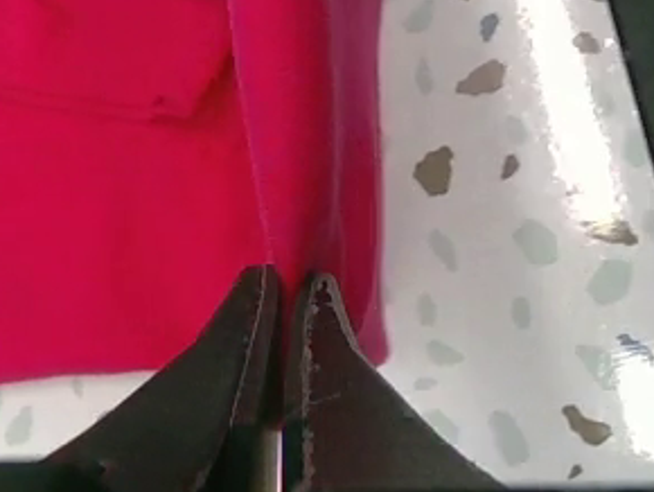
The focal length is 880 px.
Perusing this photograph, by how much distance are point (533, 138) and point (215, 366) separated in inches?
10.15

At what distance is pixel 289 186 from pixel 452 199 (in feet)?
0.665

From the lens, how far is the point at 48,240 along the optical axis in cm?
33.8

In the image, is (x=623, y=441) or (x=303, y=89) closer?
(x=303, y=89)

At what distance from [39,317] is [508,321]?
18.0 centimetres

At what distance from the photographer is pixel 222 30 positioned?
337 millimetres

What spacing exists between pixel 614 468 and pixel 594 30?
16.5 cm

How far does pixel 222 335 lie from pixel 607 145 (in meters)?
0.256

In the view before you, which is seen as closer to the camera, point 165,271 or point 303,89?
point 303,89

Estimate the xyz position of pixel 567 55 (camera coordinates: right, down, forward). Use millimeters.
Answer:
(94, -74, 335)

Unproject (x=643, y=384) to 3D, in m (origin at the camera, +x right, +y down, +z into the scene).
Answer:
(0.118, 0.051, 0.331)

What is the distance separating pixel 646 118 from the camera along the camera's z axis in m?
0.331

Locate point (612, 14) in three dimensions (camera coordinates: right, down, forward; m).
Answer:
(0.112, -0.090, 0.335)

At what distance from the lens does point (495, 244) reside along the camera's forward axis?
338 millimetres

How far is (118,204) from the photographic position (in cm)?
33.8

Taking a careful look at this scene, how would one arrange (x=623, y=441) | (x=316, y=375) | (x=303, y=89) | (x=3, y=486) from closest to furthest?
(x=3, y=486), (x=316, y=375), (x=303, y=89), (x=623, y=441)

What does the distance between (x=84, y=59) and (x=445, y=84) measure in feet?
0.464

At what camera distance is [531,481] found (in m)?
0.334

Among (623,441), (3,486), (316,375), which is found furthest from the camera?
(623,441)

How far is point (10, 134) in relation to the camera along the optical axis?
339 millimetres

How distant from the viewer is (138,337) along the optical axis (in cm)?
34.3

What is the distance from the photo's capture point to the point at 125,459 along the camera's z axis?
77 mm

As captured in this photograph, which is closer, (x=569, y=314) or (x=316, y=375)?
(x=316, y=375)
